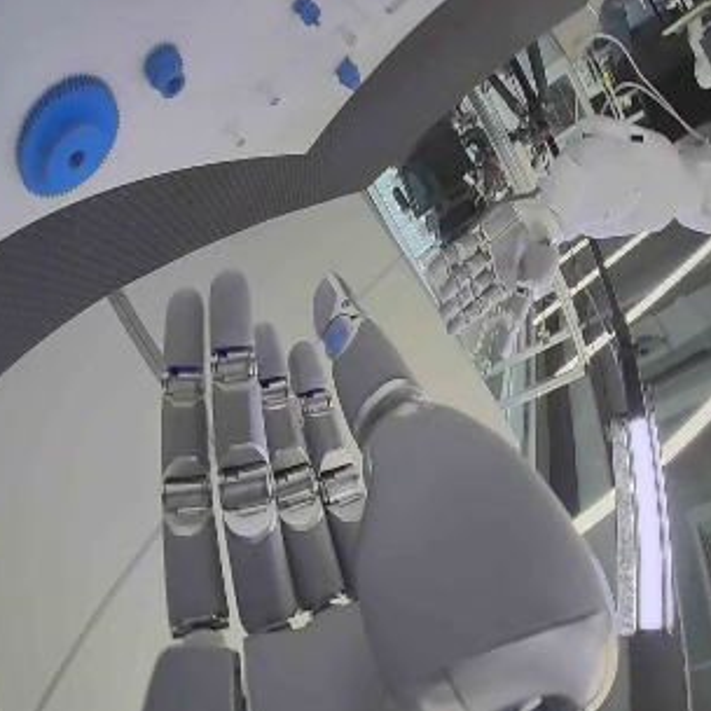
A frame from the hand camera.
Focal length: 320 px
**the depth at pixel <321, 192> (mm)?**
581 millimeters

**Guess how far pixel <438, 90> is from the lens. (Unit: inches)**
18.8 inches

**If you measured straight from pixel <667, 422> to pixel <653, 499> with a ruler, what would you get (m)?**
2.722 meters

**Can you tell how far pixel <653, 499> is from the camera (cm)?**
41.1 centimeters

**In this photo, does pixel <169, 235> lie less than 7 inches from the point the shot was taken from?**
No

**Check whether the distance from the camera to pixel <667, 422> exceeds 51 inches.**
Yes

